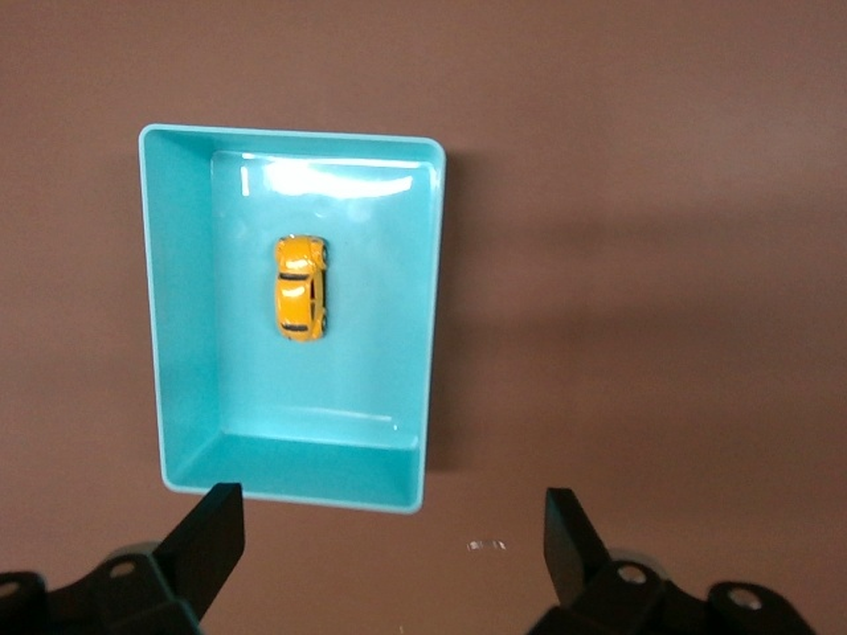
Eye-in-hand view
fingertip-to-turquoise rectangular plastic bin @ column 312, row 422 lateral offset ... left 11.5 cm
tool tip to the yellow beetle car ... 36.2 cm
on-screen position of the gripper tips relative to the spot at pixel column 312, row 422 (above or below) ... below
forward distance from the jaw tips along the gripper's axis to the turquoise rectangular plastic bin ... 38.7 cm
